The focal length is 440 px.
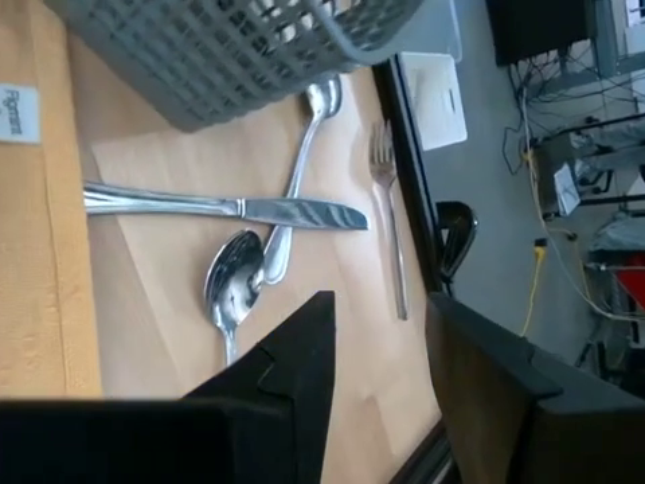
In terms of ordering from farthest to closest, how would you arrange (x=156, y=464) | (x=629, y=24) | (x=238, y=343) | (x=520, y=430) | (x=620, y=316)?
(x=620, y=316), (x=629, y=24), (x=238, y=343), (x=520, y=430), (x=156, y=464)

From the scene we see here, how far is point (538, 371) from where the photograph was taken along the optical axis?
6.4 centimetres

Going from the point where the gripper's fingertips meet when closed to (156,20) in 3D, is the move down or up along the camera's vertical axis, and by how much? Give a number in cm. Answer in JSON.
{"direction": "up", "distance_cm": 11.1}

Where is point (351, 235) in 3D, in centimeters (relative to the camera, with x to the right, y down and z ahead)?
(2.3, -0.5, 34.5)

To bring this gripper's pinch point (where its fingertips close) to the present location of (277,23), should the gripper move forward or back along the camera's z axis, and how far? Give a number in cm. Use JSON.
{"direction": "forward", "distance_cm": 5.2}

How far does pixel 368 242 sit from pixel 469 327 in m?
0.28

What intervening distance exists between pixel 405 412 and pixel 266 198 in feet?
0.76

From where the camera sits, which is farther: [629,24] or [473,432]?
[629,24]

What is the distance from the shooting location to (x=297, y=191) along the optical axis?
0.31 meters

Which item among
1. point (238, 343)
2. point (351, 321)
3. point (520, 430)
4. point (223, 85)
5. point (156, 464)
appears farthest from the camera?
point (351, 321)

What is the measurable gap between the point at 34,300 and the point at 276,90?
14.3 centimetres

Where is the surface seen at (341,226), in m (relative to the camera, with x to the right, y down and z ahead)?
(0.015, -0.012, 0.330)

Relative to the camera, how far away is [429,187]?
38.9 cm

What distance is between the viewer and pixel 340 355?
0.33 m

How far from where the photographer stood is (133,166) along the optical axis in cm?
23.3

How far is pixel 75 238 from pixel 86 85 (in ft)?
0.25

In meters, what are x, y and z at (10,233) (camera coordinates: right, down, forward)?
(-0.134, -0.004, 0.193)

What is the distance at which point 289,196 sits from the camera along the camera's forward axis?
299 mm

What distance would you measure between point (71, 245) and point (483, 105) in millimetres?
2563

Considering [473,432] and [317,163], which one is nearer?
[473,432]

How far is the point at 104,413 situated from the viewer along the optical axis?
0.115ft

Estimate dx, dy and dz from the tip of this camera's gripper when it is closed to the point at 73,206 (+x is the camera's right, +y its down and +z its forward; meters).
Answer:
(-0.130, -0.034, 0.097)

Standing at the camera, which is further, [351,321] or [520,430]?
[351,321]

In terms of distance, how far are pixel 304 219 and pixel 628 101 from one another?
3605mm

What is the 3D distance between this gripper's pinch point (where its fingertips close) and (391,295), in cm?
27.4

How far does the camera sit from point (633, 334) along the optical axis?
4160mm

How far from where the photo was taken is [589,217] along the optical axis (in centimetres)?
359.4
